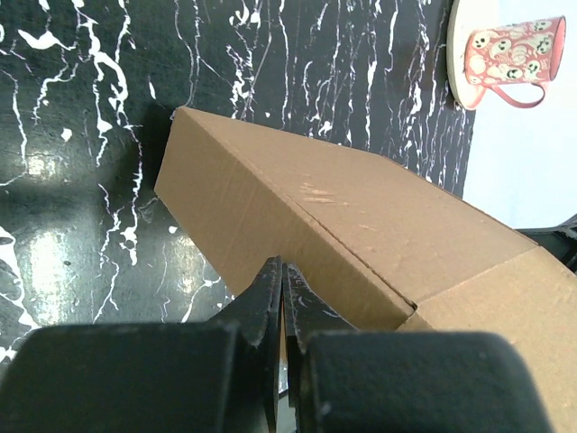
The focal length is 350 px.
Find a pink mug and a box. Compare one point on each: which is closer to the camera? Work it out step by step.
Pink mug: at (516, 53), depth ≈ 51.3 cm
Box: at (403, 257), depth ≈ 14.3 cm
Comparison: 14.3 < 51.3
Closer: box
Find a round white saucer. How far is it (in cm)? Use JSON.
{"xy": [471, 15], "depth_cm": 55.2}
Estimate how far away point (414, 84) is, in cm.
47.6
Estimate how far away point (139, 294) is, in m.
0.24
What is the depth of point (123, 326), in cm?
3.4
